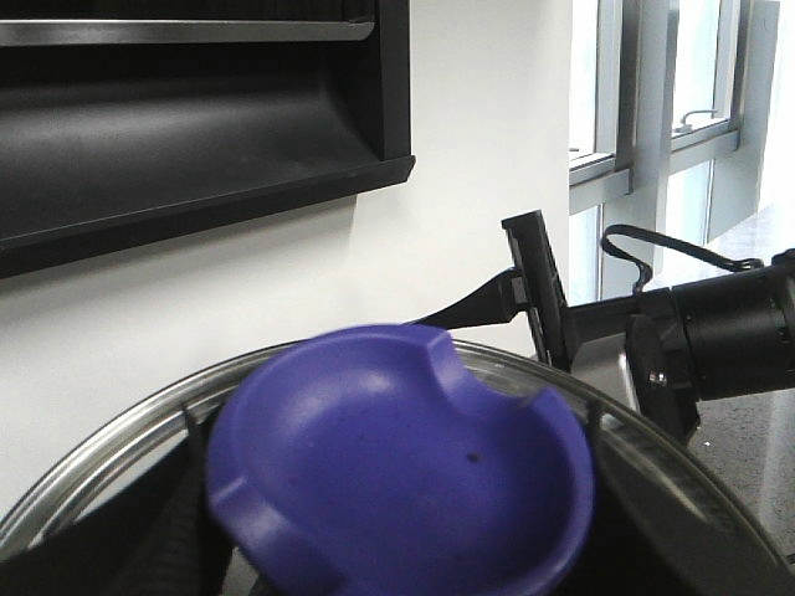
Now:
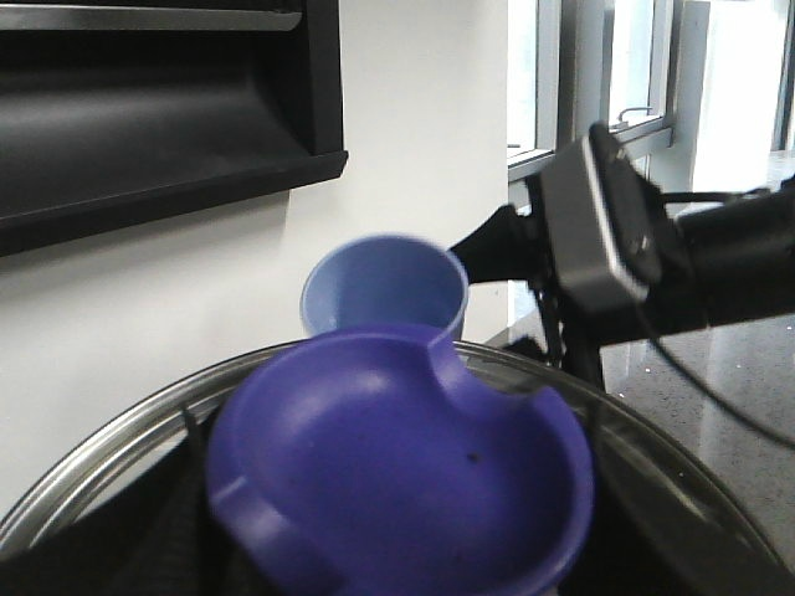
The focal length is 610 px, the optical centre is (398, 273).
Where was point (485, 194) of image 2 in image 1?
[546, 198]
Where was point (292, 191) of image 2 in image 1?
[359, 196]
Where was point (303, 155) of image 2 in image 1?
[373, 161]
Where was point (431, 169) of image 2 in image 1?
[493, 173]
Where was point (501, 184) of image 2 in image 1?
[562, 188]
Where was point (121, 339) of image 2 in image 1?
[200, 335]
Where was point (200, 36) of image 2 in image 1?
[278, 47]
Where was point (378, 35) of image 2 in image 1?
[444, 41]
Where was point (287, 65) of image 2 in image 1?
[359, 73]
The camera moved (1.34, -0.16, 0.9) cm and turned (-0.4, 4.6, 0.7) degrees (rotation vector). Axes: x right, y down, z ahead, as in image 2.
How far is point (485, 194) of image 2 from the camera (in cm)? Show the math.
Match in image 1: (546, 198)
Lens distortion: small
Without the rotation = (546, 198) rotated by (0.4, -4.6, -0.7) degrees = (494, 193)
Shift in x = 494 - 485 = 9 px, too small to triangulate
Estimated depth ≈ 82.1 cm
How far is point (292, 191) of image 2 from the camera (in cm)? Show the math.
Match in image 1: (359, 196)
Lens distortion: small
Without the rotation = (359, 196) rotated by (0.4, -4.6, -0.7) degrees = (308, 192)
Shift in x = 308 - 292 = 16 px
Pixels from centre = 308 - 398 = -90 px
Depth = (focal length · move right - pixels from centre · move ahead) / shift = (610 · 1.34 - (-90) · 0.9) / 16 = (817.4 - (-81)) / 16 = 898.4 / 16 = 56.1 cm
